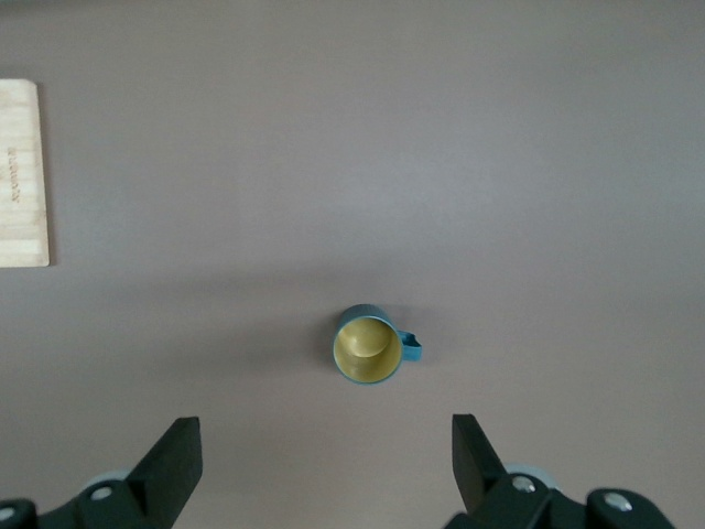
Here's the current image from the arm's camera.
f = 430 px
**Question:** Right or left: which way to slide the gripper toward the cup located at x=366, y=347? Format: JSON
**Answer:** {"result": "right"}

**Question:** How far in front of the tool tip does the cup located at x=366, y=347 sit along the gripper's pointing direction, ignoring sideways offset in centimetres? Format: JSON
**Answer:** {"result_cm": 41.4}

